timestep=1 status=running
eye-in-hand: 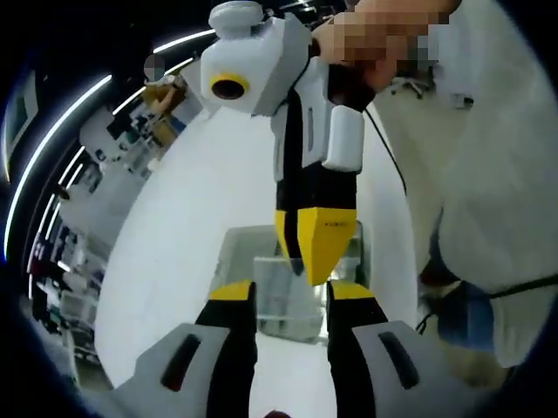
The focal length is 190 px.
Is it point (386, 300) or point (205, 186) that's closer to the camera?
Going with point (386, 300).
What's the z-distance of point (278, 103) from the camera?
5.1 inches, roughly.
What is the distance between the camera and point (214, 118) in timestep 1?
36.2 inches or so.
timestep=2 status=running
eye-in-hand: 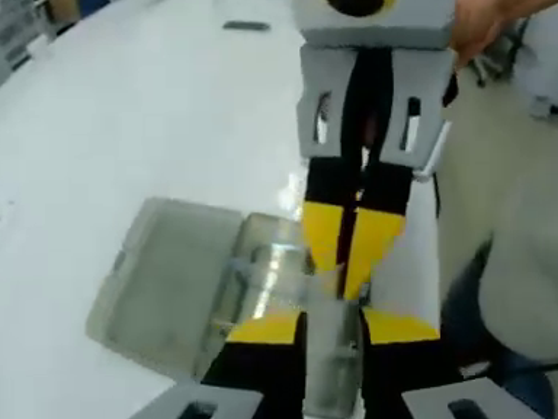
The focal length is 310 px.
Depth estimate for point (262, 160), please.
Maybe 15.2 inches.
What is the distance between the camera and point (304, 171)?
Roughly 14.7 inches.
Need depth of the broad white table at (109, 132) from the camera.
It's about 17.1 inches away.
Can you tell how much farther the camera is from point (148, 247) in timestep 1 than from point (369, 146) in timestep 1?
Looks like 4.5 inches.
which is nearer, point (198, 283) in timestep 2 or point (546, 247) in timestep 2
It looks like point (546, 247) in timestep 2 is nearer.
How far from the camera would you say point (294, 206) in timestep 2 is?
I'd estimate 13.6 inches.
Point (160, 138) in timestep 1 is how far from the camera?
Somewhere near 129.5 inches.
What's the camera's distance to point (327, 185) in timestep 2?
It's 5.7 inches away.
